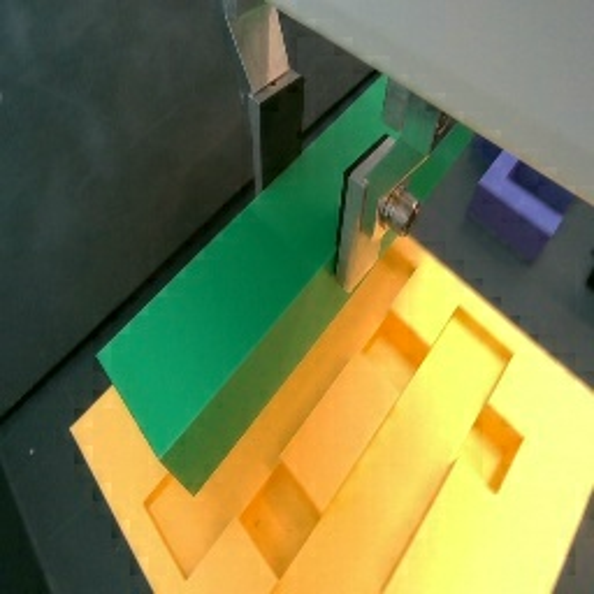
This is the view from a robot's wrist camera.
Measured from the camera, point [404, 381] is 9.6 inches away.
In the comparison between point [251, 462] and point [189, 40], the closer to the camera is point [251, 462].
Measured point to point, point [251, 462] and point [191, 156] are 8.4 inches apart.
The distance from the camera to point [105, 77] is 11.3 inches.
The camera sees point [135, 272] at a depth of 12.3 inches.
The actual distance between point [240, 390] and point [189, 40] is close to 11.3 inches.
When point [191, 156] and point [240, 390] are compared by camera distance, the farther is point [191, 156].
The 3D distance between point [135, 272] and point [404, 381] comes to 9.0 inches.
